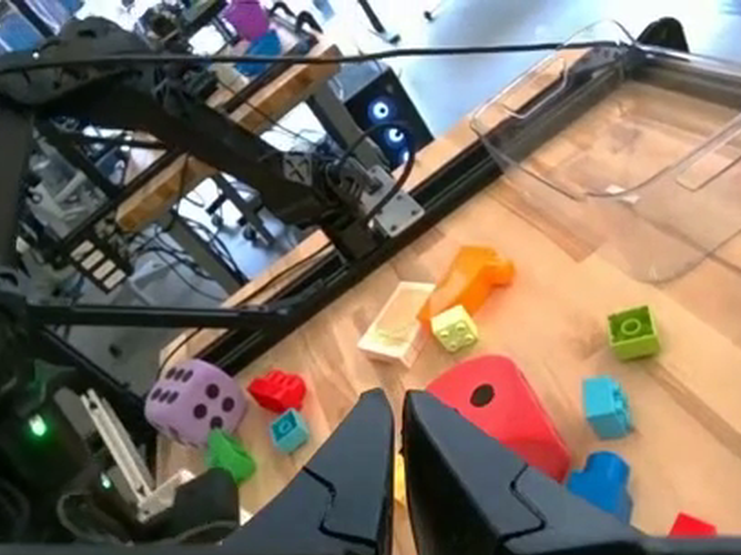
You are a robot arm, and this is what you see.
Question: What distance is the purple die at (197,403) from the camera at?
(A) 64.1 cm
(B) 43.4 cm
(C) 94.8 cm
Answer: (A)

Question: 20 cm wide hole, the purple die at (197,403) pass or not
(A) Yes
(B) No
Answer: (A)

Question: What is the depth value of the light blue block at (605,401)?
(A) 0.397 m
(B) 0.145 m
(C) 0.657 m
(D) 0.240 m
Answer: (A)

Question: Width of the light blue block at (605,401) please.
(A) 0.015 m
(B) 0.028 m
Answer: (B)

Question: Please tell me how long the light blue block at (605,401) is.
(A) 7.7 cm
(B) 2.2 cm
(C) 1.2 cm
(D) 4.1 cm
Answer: (D)

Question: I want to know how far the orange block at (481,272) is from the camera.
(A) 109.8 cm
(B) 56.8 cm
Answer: (B)

